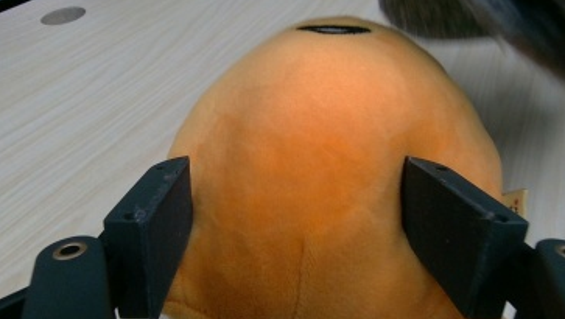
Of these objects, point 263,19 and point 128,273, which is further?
point 263,19

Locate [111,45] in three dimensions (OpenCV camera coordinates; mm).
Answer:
(-170, -113, 325)

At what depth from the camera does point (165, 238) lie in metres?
0.076

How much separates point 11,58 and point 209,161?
34.0 cm

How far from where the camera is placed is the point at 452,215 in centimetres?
7.8

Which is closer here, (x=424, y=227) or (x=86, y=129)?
(x=424, y=227)

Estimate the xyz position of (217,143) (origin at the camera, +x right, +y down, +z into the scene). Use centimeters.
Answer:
(-2.0, -0.5, 10.1)

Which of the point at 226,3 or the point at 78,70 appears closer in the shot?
the point at 78,70

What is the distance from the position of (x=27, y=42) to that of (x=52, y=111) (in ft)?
0.468

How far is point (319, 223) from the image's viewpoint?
0.089 metres

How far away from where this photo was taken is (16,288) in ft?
0.527

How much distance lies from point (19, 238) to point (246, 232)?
16.4 centimetres

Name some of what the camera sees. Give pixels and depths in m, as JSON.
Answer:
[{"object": "plush toy", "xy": [310, 126], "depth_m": 0.093}]

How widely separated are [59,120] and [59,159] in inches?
1.78

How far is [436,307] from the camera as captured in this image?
9.1 centimetres

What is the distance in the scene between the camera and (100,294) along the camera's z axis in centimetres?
5.3

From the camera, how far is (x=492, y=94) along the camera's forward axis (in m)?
0.260

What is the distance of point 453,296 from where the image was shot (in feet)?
0.258
